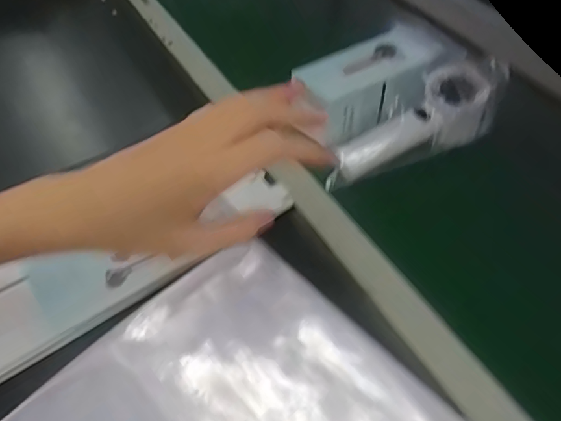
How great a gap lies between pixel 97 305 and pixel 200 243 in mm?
121

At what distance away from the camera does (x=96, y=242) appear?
0.808ft

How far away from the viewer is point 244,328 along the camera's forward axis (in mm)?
318

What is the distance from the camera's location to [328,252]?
1.268 ft

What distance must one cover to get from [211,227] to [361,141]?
207 mm

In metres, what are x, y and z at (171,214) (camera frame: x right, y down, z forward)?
(-0.060, 0.002, 0.250)

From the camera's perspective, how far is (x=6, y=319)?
1.085ft

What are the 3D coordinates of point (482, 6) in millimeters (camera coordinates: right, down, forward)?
(338, -342, 760)

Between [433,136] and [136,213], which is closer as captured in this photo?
[136,213]

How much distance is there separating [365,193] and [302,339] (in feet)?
0.856

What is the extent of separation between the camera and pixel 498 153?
52.4 cm

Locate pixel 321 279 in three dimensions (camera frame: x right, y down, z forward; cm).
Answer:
(3.3, 5.6, 37.1)

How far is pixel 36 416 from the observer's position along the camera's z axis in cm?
29.1

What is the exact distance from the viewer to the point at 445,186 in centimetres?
53.8

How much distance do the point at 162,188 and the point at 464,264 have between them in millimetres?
405

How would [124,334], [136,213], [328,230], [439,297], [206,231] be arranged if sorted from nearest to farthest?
[136,213], [206,231], [124,334], [328,230], [439,297]

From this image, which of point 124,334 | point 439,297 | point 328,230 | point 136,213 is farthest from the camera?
point 439,297

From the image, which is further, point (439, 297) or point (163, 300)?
point (439, 297)

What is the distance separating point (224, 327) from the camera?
0.318 meters

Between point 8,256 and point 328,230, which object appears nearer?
point 8,256

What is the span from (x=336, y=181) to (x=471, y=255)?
0.709ft

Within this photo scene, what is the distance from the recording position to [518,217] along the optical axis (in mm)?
516

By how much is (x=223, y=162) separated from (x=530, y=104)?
0.415 meters
